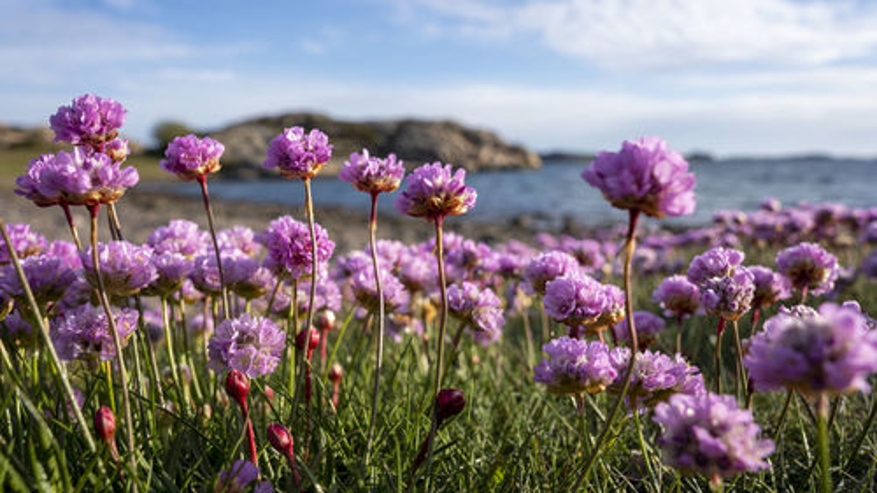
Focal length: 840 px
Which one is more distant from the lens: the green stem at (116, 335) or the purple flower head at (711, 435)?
the green stem
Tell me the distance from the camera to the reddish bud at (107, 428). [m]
roughly 0.190 m
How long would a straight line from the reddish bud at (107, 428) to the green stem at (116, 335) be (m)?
roughly 0.021 m
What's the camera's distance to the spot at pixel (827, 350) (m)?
roughly 0.144 m
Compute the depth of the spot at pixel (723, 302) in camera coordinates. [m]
roughly 0.220 m
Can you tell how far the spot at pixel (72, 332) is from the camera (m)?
roughly 0.215 m
